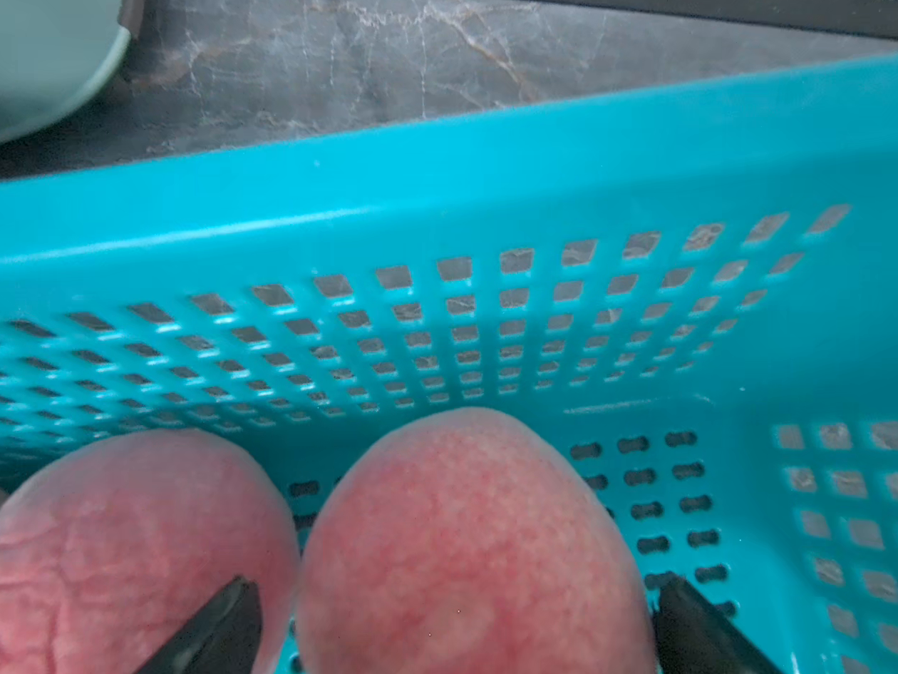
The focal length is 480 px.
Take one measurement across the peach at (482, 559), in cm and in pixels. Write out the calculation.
Actual size ~ 6.2 cm
Edges: (303, 559), (633, 559)
Size in the image = 633 - 303 = 330 px
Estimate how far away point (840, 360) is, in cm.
11.4
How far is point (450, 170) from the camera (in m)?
0.07
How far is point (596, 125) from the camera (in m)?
0.07
